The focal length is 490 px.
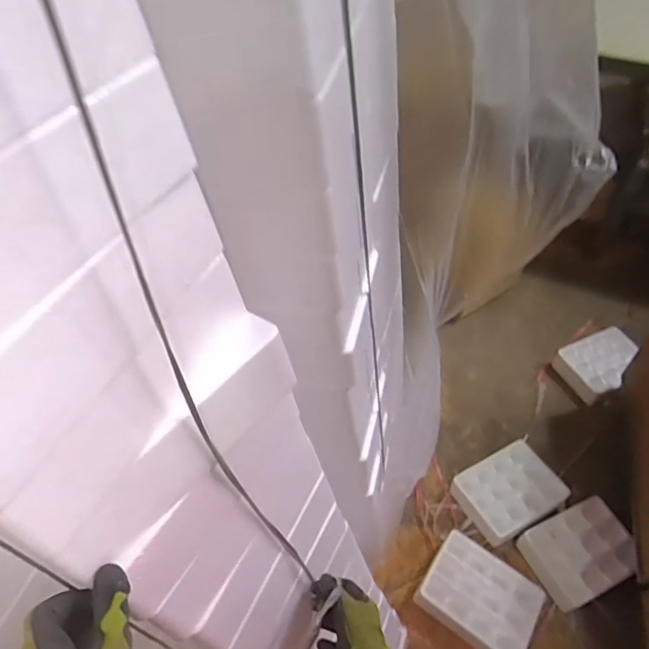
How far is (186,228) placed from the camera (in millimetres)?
349

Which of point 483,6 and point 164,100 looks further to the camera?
point 483,6

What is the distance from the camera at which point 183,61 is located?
358 millimetres

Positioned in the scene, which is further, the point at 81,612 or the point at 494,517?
the point at 494,517

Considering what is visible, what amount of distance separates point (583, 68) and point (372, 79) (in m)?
0.245

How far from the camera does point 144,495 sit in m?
0.369

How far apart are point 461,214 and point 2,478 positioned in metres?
0.677

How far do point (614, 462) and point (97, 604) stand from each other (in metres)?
1.296

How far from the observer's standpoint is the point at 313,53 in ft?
1.103

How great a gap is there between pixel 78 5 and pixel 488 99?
0.516 m

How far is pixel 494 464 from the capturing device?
1339 mm

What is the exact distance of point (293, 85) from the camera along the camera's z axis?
0.347 meters

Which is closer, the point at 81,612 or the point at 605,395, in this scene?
the point at 81,612

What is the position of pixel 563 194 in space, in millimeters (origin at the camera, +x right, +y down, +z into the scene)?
(333, -180, 704)

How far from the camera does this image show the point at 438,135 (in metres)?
0.763

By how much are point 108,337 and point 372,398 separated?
54.4 centimetres

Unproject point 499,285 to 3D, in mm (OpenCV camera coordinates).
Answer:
(584, -129, 1665)

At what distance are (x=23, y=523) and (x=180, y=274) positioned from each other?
18.1 centimetres

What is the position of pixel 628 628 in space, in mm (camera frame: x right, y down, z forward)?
(656, 657, 1047)

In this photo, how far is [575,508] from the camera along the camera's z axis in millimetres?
1253

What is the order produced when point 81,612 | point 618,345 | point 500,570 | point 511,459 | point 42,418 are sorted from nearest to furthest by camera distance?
point 42,418
point 81,612
point 500,570
point 511,459
point 618,345

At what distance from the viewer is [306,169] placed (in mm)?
396

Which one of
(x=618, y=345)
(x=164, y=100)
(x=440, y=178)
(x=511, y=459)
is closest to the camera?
(x=164, y=100)
